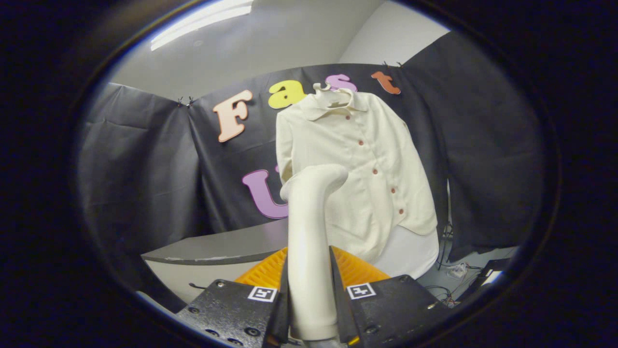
Report the depth value at the cream shirt at pixel (358, 169). (Unit: centimeters) Digits only.
Answer: 40.9
Report the depth value at point (192, 175). (Unit: centimeters) Digits only.
Answer: 61.1
Report the depth value at point (367, 278). (Unit: centimeters) Digits only.
Answer: 8.1
Report the depth value at point (294, 128). (Unit: centimeters) Digits only.
Answer: 43.1
Report the depth value at point (221, 155). (Unit: centimeters) Digits only.
Answer: 73.5
Report the depth value at point (441, 122). (Unit: centimeters) Digits only.
Answer: 76.1
